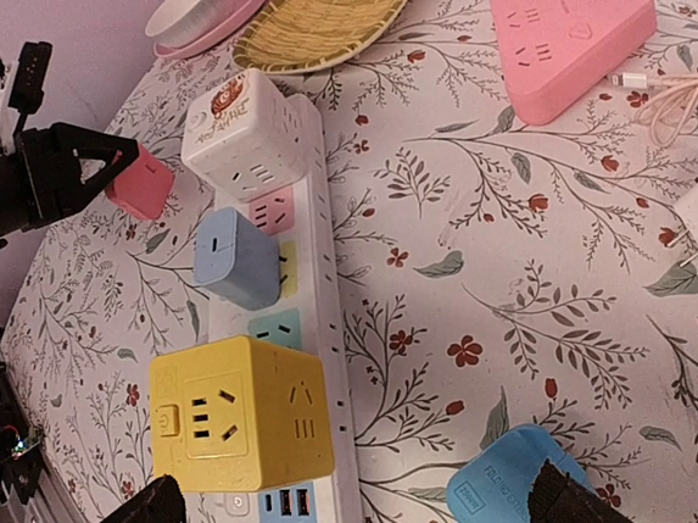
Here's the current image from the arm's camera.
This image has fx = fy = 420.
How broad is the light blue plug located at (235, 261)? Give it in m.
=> 0.050
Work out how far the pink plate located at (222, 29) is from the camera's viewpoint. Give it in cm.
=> 40.3
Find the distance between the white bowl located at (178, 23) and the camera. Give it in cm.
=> 37.4
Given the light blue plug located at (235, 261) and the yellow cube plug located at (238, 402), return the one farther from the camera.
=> light blue plug
